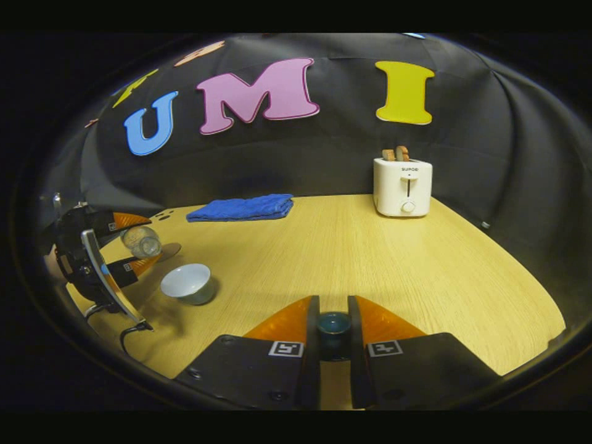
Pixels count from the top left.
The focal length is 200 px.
Could you estimate how far the surface at (334, 258) is from the camera?
Answer: 33 centimetres
what is distance of the surface at (306, 222) to the camera
Answer: 49 centimetres
Work out whether the surface at (363, 185) or the surface at (319, 110) is the more distant one.
Answer: the surface at (363, 185)
Does the gap between the lens and the surface at (465, 106) exceed 20 centimetres? Yes or no?
Answer: yes
Depth estimate for the surface at (303, 172), please.
Answer: 62 centimetres
